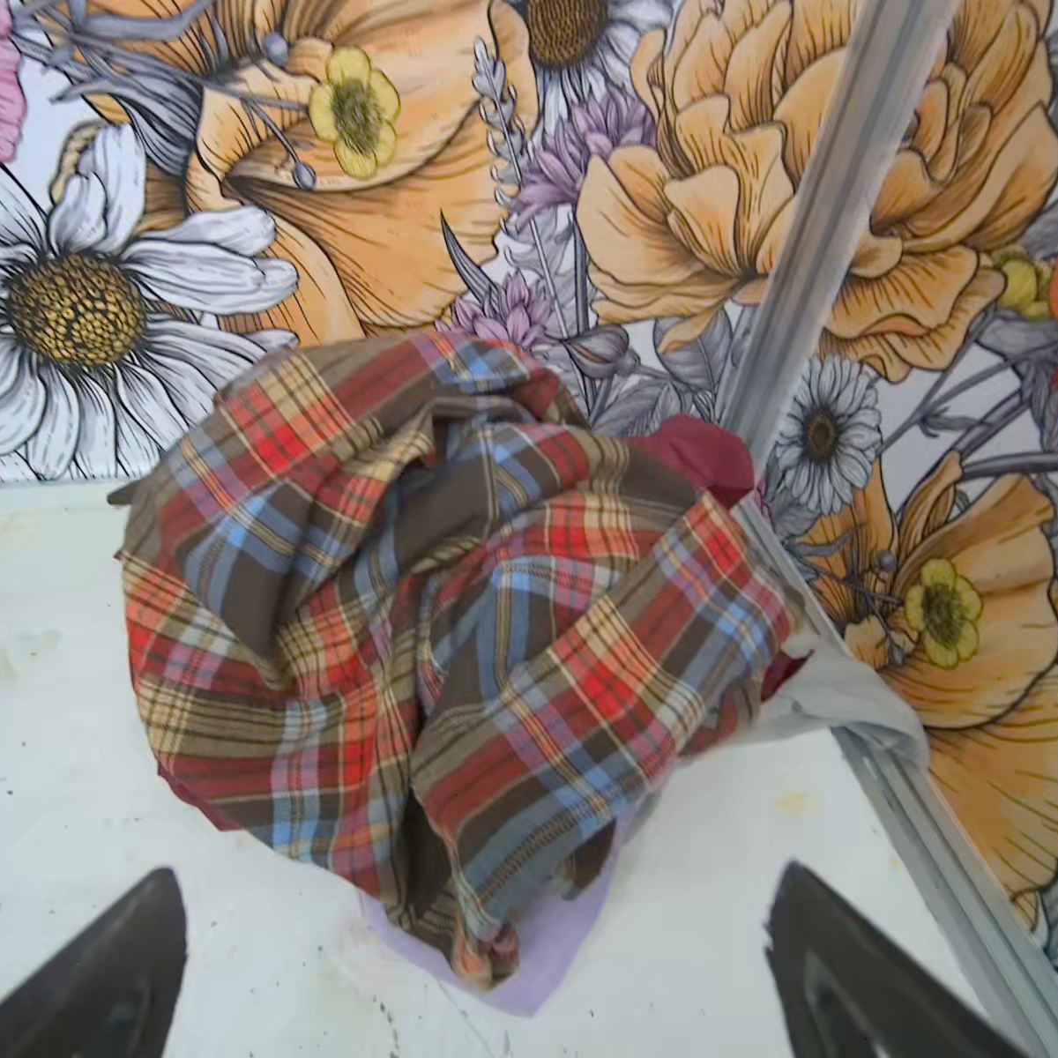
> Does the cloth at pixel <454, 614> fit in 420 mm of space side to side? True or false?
True.
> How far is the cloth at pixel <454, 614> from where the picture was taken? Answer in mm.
About 248 mm.
